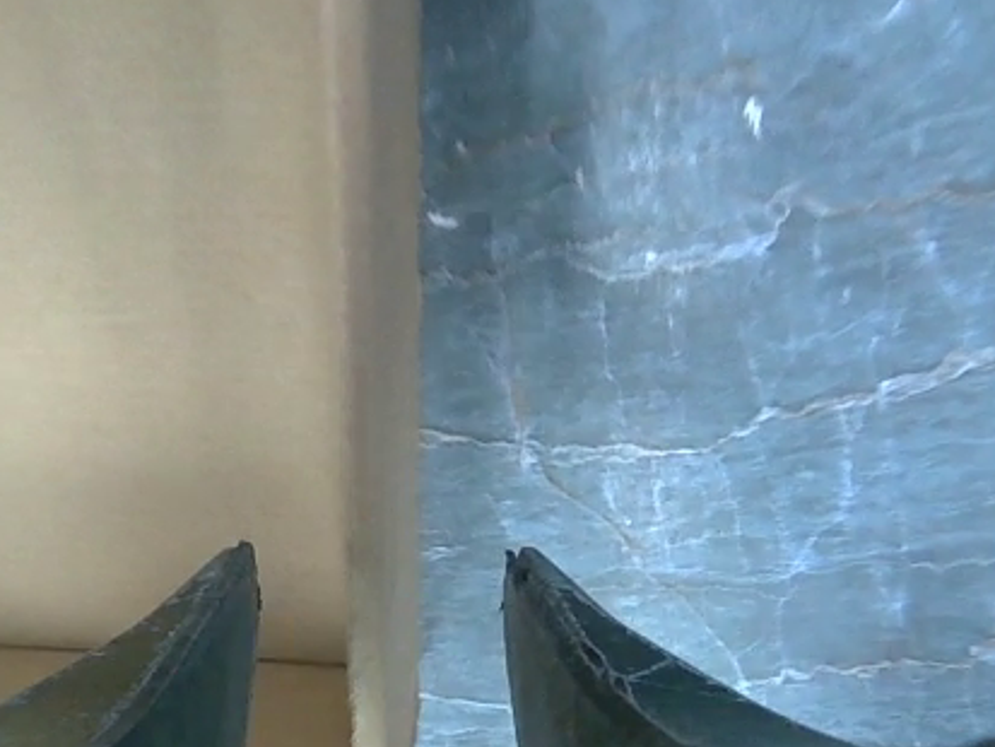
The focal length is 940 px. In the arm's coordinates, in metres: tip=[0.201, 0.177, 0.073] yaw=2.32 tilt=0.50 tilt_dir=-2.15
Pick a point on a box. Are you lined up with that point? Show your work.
Box: at (18, 196)
Where the gripper would land: (379, 567)
Gap right in the picture ≈ -0.081 m
Gap up in the picture ≈ 0.051 m
Picture right, in the arm's axes = (cos(yaw), sin(yaw)) = (cos(2.32), sin(2.32)) = (-0.681, 0.732)
Picture up, in the arm's axes = (-sin(yaw), cos(yaw)) = (-0.732, -0.681)
Move = gap right * picture right + gap up * picture up = -0.081 * (-0.681, 0.732) + 0.051 * (-0.732, -0.681) = (0.018, -0.094) m
Target = tip + move = (0.201, 0.177) + (0.018, -0.094) = (0.219, 0.083) m
Distance to move = sqrt(0.018^2 + (-0.094)^2) = 0.096 m
Lined up (within 0.02 m)? 0.096 >= 0.02, so no
